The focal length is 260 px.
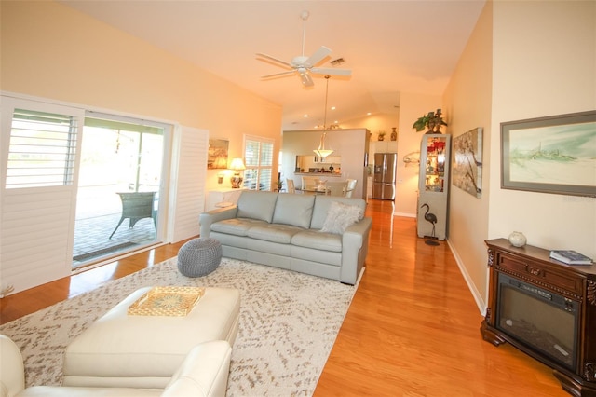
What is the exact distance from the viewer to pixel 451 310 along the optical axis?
2.64 m

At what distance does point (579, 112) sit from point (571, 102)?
0.14 meters

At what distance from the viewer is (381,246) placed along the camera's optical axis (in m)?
4.78

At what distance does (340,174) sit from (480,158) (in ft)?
21.2

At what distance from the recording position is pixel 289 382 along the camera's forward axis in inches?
65.6

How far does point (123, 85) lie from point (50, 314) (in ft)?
9.43

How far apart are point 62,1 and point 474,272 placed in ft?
18.3

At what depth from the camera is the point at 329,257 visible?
3139 mm

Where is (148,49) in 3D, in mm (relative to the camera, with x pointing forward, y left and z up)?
(3811, 2219, 2205)

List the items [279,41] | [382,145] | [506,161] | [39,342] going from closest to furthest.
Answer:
[39,342]
[506,161]
[279,41]
[382,145]

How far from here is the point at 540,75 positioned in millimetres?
2186

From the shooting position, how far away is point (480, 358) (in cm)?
197

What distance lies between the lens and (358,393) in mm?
1609

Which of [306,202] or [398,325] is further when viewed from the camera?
[306,202]

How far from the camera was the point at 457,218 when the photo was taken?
4.32 m

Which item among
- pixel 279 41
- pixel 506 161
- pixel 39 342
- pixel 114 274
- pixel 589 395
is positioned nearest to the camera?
pixel 589 395

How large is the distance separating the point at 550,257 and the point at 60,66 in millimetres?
4967

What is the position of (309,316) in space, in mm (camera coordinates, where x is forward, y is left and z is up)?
(2424, -110, -1112)

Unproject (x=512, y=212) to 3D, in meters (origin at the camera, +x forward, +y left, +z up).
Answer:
(2.36, -1.98, -0.13)

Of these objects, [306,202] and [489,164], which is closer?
[489,164]

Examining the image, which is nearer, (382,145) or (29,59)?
(29,59)

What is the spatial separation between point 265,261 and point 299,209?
37.2 inches

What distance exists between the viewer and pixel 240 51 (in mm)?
4254
